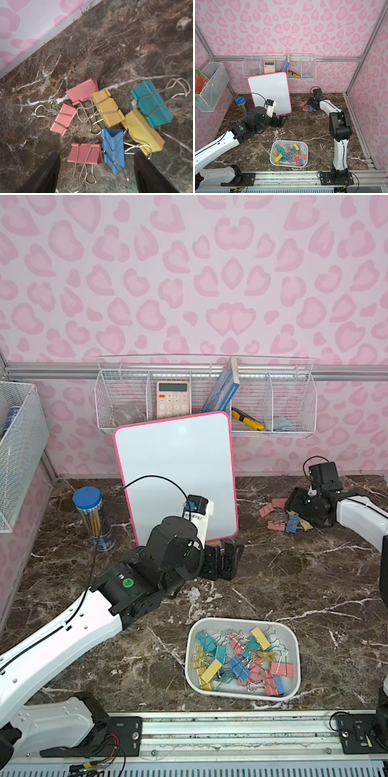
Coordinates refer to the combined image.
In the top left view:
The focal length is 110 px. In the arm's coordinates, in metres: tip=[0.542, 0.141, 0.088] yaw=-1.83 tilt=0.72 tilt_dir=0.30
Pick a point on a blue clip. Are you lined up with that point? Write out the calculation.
Blue clip: pixel (113, 150)
Going straight down, the gripper lands at: (110, 145)
Offset right in the image ≈ 0.004 m
Offset up in the image ≈ -0.006 m
Image right, in the arm's axes = (cos(yaw), sin(yaw)) = (cos(-1.83), sin(-1.83)) = (-0.256, -0.967)
Image up, in the arm's axes = (-sin(yaw), cos(yaw)) = (0.967, -0.256)
Move = offset right * image right + offset up * image up = 0.004 * (-0.256, -0.967) + (-0.006) * (0.967, -0.256) = (-0.007, -0.002) m
Target = tip + move = (0.542, 0.141) + (-0.007, -0.002) = (0.535, 0.139) m
Distance to move = sqrt((-0.007)^2 + (-0.002)^2) = 0.007 m
Lined up (within 0.02 m)? 0.007 < 0.02, so yes
